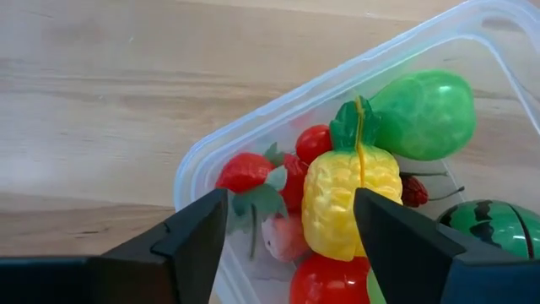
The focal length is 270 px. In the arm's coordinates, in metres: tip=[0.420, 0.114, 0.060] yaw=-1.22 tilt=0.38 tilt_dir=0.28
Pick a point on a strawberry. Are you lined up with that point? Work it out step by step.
Strawberry: at (245, 171)
Where the gripper would land: (290, 193)
Offset right in the image ≈ -0.022 m
Offset up in the image ≈ 0.011 m
Image right, in the arm's axes = (cos(yaw), sin(yaw)) = (cos(-1.22), sin(-1.22)) = (0.344, -0.939)
Image up, in the arm's axes = (-sin(yaw), cos(yaw)) = (0.939, 0.344)
Move = offset right × image right + offset up × image up = -0.022 × (0.344, -0.939) + 0.011 × (0.939, 0.344) = (0.003, 0.024) m
Target = tip + move = (0.420, 0.114) + (0.003, 0.024) = (0.423, 0.138) m
Length of the move = √(0.003² + 0.024²) = 0.024 m
Lined up (within 0.02 m)? 0.024 ≥ 0.02, so no
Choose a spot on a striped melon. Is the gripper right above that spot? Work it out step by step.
Striped melon: at (489, 223)
Where the gripper would land: (290, 193)
Offset right in the image ≈ 0.096 m
Offset up in the image ≈ -0.014 m
Image right, in the arm's axes = (cos(yaw), sin(yaw)) = (cos(-1.22), sin(-1.22)) = (0.344, -0.939)
Image up, in the arm's axes = (-sin(yaw), cos(yaw)) = (0.939, 0.344)
Move = offset right × image right + offset up × image up = 0.096 × (0.344, -0.939) + (-0.014) × (0.939, 0.344) = (0.020, -0.095) m
Target = tip + move = (0.420, 0.114) + (0.020, -0.095) = (0.440, 0.019) m
Length of the move = √(0.020² + (-0.095)²) = 0.097 m
Lined up (within 0.02 m)? 0.097 ≥ 0.02, so no
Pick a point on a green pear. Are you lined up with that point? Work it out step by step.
Green pear: at (426, 114)
Where the gripper would land: (290, 193)
Offset right in the image ≈ 0.064 m
Offset up in the image ≈ 0.039 m
Image right, in the arm's axes = (cos(yaw), sin(yaw)) = (cos(-1.22), sin(-1.22)) = (0.344, -0.939)
Image up, in the arm's axes = (-sin(yaw), cos(yaw)) = (0.939, 0.344)
Move = offset right × image right + offset up × image up = 0.064 × (0.344, -0.939) + 0.039 × (0.939, 0.344) = (0.059, -0.047) m
Target = tip + move = (0.420, 0.114) + (0.059, -0.047) = (0.479, 0.067) m
Length of the move = √(0.059² + (-0.047)²) = 0.075 m
Lined up (within 0.02 m)? 0.075 ≥ 0.02, so no
